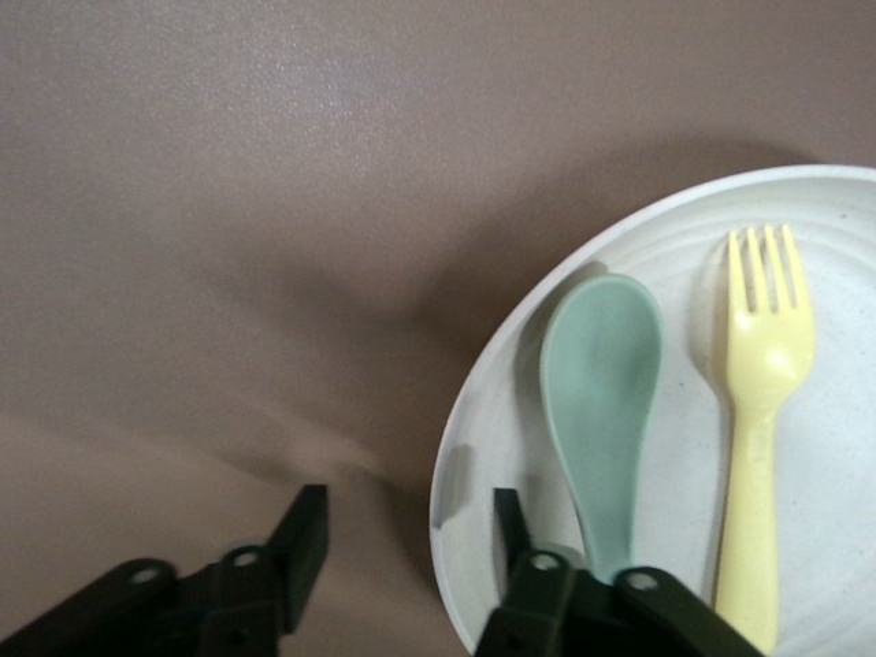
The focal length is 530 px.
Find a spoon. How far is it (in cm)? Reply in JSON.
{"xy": [600, 348], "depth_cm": 15.9}
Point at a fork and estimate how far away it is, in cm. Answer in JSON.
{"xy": [771, 331], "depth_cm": 16.0}
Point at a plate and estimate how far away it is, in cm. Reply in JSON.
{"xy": [667, 245], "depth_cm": 16.2}
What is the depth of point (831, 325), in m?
0.17
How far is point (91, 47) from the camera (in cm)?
13.9
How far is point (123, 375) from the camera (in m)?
0.16
